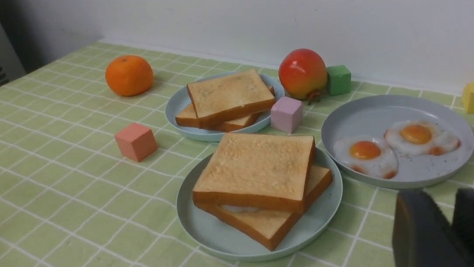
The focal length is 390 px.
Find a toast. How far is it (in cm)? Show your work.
Location: (256, 171)
Edge pixels: (207, 164), (308, 175)
Size in pixels = √((308 − 207)² + (175 − 164)²) = 102 px
Physical size ≈ 11.6 cm
Distance = focal length × physical size / size in pixels = 390 × 11.6 / 102 = 44.4 cm
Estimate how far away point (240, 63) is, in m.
0.785
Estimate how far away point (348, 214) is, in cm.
43.2
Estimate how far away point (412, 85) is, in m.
0.641
